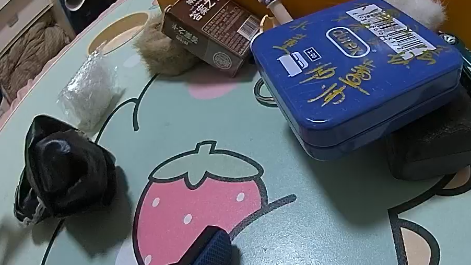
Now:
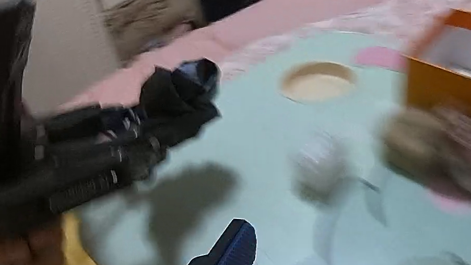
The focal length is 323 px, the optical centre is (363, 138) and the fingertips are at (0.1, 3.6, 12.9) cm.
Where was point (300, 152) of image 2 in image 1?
[67, 88]
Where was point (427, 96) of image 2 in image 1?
out of view
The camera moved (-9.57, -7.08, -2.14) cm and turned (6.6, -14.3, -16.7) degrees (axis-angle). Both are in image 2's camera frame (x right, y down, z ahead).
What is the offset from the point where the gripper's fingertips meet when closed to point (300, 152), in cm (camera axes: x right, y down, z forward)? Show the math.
Match in image 1: (67, 88)
Lens distortion: too large to triangulate
Depth by eye: about 20.6 cm
Right of the camera = (x - centre x) * depth / focal length = (300 - 363) * 20.6 / 323 = -4.0 cm
Down from the camera = (y - centre y) * depth / focal length = (152 - 138) * 20.6 / 323 = 0.9 cm
From the fingertips = (right, down, depth) - fingertips = (-4.0, 0.9, 20.6) - (0.1, 3.6, 12.9) = (-4.1, -2.7, 7.7) cm
Between the fingers? no
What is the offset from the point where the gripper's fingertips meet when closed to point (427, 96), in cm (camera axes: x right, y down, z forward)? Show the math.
Match in image 1: out of view, so can't triangulate
Depth by eye: about 23.1 cm
Right of the camera: about 4.7 cm
Down from the camera: about -3.1 cm
From the fingertips = (right, down, depth) - fingertips = (4.7, -3.1, 23.1) - (0.1, 3.6, 12.9) = (4.6, -6.7, 10.2) cm
Between the fingers? no
